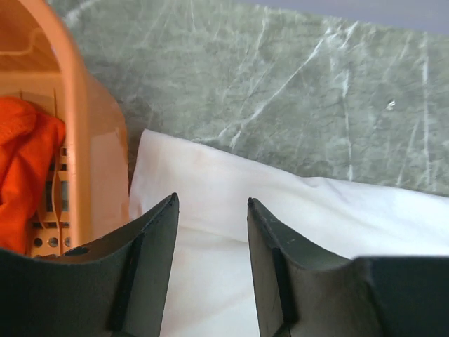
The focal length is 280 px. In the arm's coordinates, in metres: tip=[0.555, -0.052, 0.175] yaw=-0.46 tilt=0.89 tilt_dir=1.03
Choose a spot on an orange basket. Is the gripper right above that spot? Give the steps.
Orange basket: at (61, 226)
Going straight down, the gripper lands at: (204, 187)
Gap right in the image ~ -0.146 m
Gap up in the image ~ -0.040 m
Image right, in the arm's axes = (cos(yaw), sin(yaw)) = (cos(-0.46), sin(-0.46)) = (0.896, -0.444)
Image up, in the arm's axes = (-sin(yaw), cos(yaw)) = (0.444, 0.896)
Move = gap right * image right + gap up * image up = -0.146 * (0.896, -0.444) + (-0.040) * (0.444, 0.896) = (-0.149, 0.029) m
Goal = tip + move = (0.555, -0.052) + (-0.149, 0.029) = (0.406, -0.023) m
Distance to move = sqrt((-0.149)**2 + 0.029**2) = 0.152 m
Lined up (within 0.02 m)? 0.152 >= 0.02, so no
